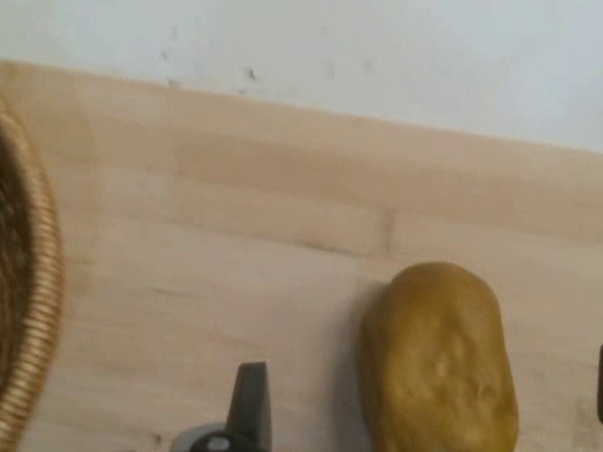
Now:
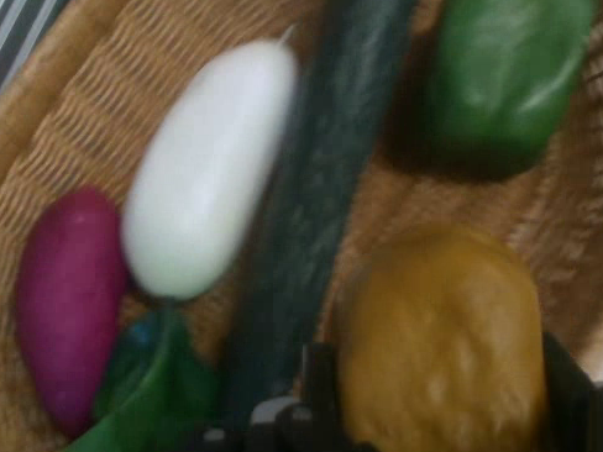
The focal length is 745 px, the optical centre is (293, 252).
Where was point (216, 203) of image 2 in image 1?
out of view
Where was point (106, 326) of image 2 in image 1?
out of view
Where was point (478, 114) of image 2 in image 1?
out of view
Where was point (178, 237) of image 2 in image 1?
out of view
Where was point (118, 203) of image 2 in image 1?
out of view
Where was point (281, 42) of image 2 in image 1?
out of view
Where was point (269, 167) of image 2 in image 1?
out of view
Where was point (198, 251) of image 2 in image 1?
out of view
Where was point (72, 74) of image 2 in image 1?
out of view
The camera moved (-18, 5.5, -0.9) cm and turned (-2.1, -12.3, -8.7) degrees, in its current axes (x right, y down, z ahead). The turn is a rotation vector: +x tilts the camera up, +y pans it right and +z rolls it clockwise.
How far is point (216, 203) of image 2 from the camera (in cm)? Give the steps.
Match in image 1: out of view, so can't triangulate
Estimated depth ≈ 33.8 cm
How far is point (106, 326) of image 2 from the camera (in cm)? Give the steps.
Match in image 1: out of view, so can't triangulate
Estimated depth ≈ 34.9 cm
